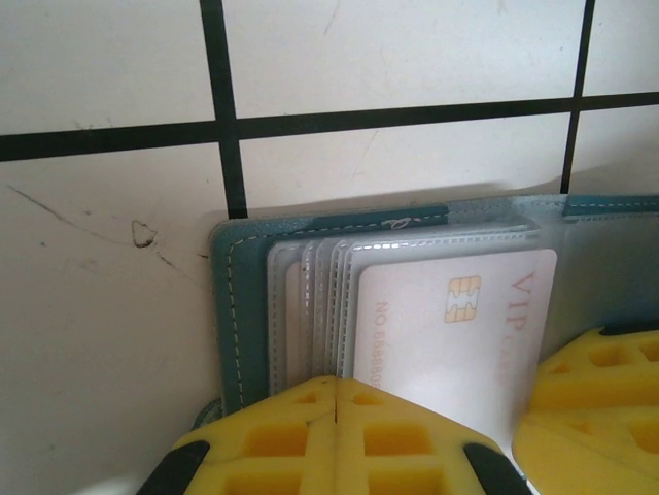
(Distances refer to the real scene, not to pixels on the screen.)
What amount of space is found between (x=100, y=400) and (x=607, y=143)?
0.154 metres

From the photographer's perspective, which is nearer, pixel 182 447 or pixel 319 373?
pixel 182 447

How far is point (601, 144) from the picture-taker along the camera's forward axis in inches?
4.93

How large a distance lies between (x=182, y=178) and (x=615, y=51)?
4.92 inches

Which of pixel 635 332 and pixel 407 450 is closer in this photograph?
pixel 407 450

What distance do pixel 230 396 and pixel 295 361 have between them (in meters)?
0.016

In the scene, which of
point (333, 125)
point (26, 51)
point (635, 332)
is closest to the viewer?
point (26, 51)

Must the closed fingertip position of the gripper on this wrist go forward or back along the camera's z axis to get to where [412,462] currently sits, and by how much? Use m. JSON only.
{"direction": "back", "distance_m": 0.035}

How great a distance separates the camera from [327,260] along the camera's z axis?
86 millimetres

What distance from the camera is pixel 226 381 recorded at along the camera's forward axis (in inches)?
3.44

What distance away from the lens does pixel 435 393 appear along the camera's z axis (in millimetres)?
101

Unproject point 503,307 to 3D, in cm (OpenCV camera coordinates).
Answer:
(4.3, 1.4, 10.0)

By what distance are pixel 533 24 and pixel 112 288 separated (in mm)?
115

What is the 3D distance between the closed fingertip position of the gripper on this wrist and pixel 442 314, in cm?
3.2

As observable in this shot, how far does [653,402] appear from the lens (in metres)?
0.098

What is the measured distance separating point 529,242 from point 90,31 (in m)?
0.099

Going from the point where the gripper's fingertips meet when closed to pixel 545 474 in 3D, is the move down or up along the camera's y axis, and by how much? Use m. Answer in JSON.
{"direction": "down", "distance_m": 0.020}

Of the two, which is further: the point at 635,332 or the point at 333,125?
the point at 635,332

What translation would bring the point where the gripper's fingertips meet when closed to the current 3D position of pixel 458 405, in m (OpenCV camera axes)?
(0.032, 0.006, 0.011)

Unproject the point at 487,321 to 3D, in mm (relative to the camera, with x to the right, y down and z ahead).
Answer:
(39, 17, 99)

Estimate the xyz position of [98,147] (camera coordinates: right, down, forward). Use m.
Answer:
(-0.039, -0.017, 0.069)

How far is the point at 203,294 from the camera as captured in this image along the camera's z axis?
8.4cm

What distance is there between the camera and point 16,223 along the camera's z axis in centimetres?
6.7

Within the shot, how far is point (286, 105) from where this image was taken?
8.1cm

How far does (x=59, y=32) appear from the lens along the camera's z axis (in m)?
0.062

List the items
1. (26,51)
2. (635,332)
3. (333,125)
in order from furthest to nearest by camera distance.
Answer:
1. (635,332)
2. (333,125)
3. (26,51)
